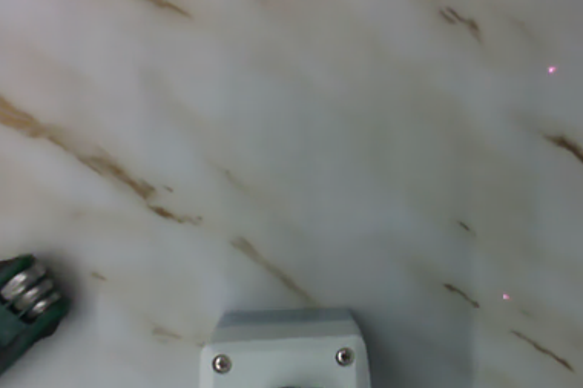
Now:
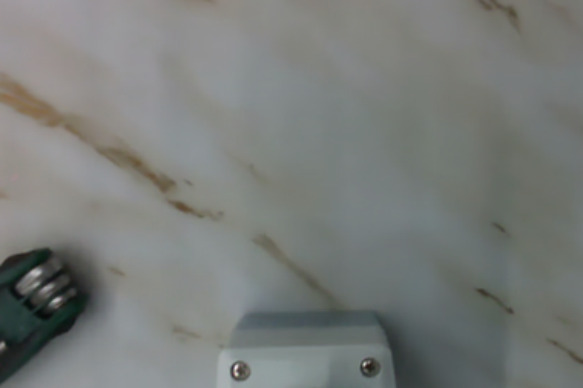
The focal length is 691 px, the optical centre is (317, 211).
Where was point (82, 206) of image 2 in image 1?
[64, 213]
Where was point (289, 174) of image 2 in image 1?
[264, 179]
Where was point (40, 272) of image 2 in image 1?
[24, 277]
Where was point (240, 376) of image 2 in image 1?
[221, 369]
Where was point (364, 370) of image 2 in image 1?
[339, 360]
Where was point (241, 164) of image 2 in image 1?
[218, 170]
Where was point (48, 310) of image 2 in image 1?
[32, 314]
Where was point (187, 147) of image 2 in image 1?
[166, 155]
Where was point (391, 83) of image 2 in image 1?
[360, 92]
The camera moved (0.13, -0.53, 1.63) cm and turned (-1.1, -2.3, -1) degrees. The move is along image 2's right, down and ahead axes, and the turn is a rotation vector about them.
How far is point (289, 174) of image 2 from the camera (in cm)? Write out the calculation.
In image 1: (264, 179)
Lens distortion: small
Corrected for the turn = (264, 179) rotated by (1.1, 2.3, 1) degrees = (292, 165)
Disparity in y = 165 - 174 = -9 px, too small to triangulate
Estimated depth ≈ 33.6 cm
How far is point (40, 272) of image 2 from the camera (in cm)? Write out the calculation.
In image 1: (24, 277)
Lens distortion: small
Corrected for the turn = (24, 277) rotated by (1.1, 2.3, 1) degrees = (56, 258)
Disparity in x = 56 - 40 = 16 px
Pixels from centre = 56 - 317 = -261 px
Depth = (focal length · move right - pixels from centre · move ahead) / disparity = (691 · 0.13 - (-261) · 1.63) / 16 = (89.83 - (-425.43)) / 16 = 515.26 / 16 = 32.2 cm
